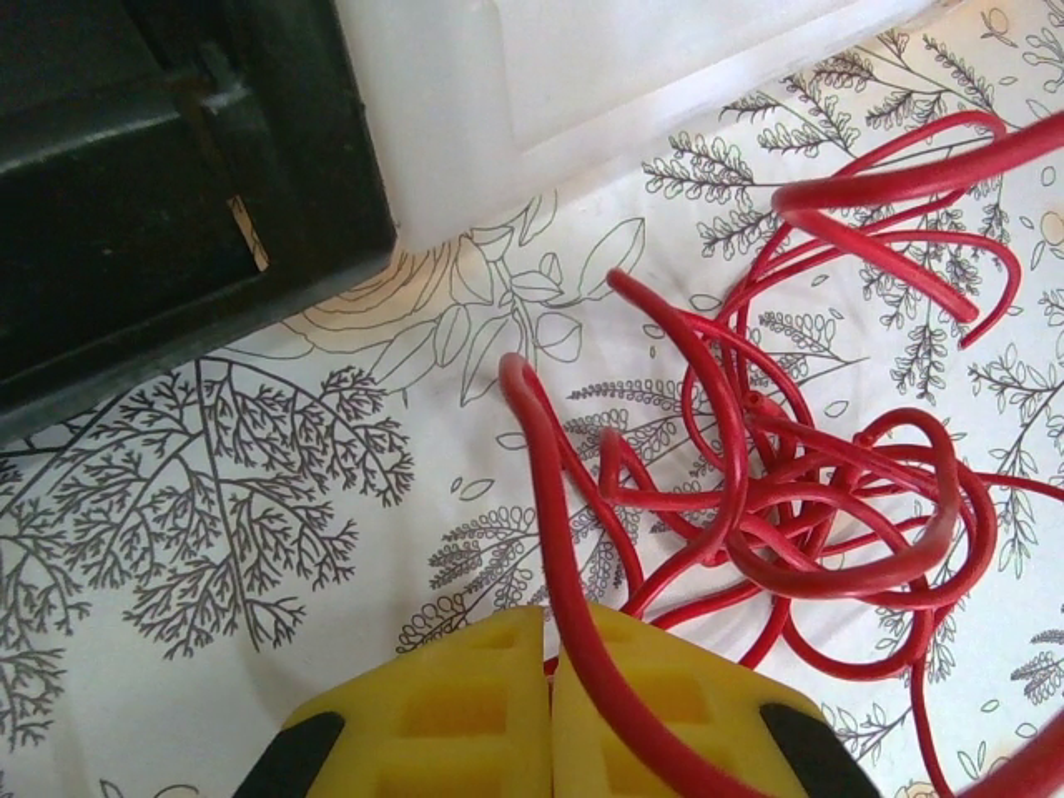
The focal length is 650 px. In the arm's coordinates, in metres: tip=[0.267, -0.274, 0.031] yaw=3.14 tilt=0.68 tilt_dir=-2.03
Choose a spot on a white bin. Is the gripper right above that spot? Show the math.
White bin: at (582, 83)
Going straight down, the gripper lands at: (518, 619)
Error right in the picture ≈ -0.003 m
Error up in the picture ≈ 0.071 m
Picture right, in the arm's axes = (cos(yaw), sin(yaw)) = (cos(3.14), sin(3.14)) = (-1.000, 0.002)
Picture up, in the arm's axes = (-sin(yaw), cos(yaw)) = (-0.002, -1.000)
Move = error right * picture right + error up * picture up = -0.003 * (-1.000, 0.002) + 0.071 * (-0.002, -1.000) = (0.003, -0.071) m
Target = tip + move = (0.267, -0.274) + (0.003, -0.071) = (0.270, -0.345) m
Distance to move = sqrt(0.003^2 + (-0.071)^2) = 0.071 m
Lined up (within 0.02 m)? 0.071 >= 0.02, so no
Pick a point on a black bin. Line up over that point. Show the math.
Black bin: at (150, 183)
Going straight down, the gripper lands at: (518, 619)
Error right in the picture ≈ -0.048 m
Error up in the picture ≈ 0.050 m
Picture right, in the arm's axes = (cos(yaw), sin(yaw)) = (cos(3.14), sin(3.14)) = (-1.000, 0.002)
Picture up, in the arm's axes = (-sin(yaw), cos(yaw)) = (-0.002, -1.000)
Move = error right * picture right + error up * picture up = -0.048 * (-1.000, 0.002) + 0.050 * (-0.002, -1.000) = (0.048, -0.050) m
Target = tip + move = (0.267, -0.274) + (0.048, -0.050) = (0.315, -0.324) m
Distance to move = sqrt(0.048^2 + (-0.050)^2) = 0.069 m
Already lined up (within 0.02 m)? 0.069 >= 0.02, so no
